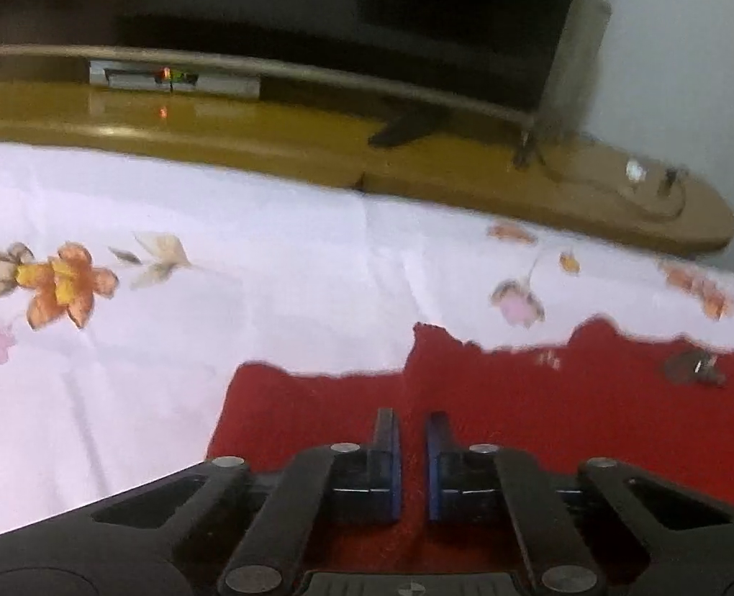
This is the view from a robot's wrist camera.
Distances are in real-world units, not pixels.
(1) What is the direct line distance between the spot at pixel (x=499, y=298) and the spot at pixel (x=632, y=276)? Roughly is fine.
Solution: 11 cm
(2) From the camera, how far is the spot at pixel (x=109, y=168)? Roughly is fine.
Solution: 28 cm
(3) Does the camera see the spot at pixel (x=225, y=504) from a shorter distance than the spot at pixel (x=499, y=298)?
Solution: yes
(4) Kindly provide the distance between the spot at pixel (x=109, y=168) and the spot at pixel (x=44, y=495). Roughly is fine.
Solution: 21 cm
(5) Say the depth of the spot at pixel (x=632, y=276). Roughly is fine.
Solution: 30 cm
